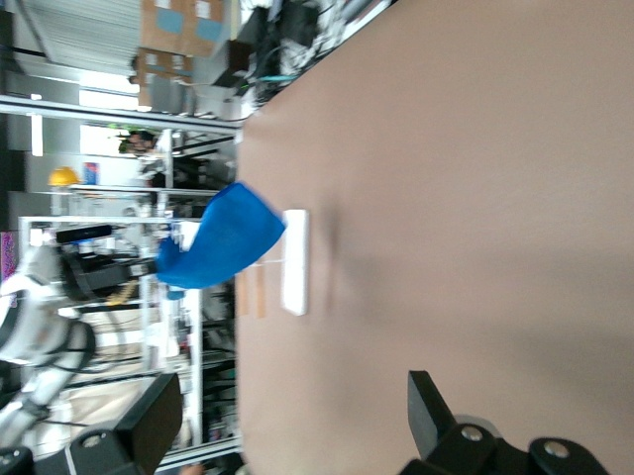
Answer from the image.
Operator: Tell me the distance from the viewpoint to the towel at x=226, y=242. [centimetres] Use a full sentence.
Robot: Seen from the camera, the towel at x=226, y=242 lies at a depth of 61.0 cm.
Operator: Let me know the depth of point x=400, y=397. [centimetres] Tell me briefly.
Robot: Along the camera's viewing axis, point x=400, y=397 is 56.9 cm out.
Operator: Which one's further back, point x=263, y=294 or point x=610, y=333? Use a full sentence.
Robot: Between point x=263, y=294 and point x=610, y=333, the more distant from the lens is point x=263, y=294.
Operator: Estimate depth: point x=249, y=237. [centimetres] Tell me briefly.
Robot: The depth at point x=249, y=237 is 62.3 cm.
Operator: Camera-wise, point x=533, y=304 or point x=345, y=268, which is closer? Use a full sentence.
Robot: When point x=533, y=304 and point x=345, y=268 are compared by distance to the camera, the closer is point x=533, y=304.
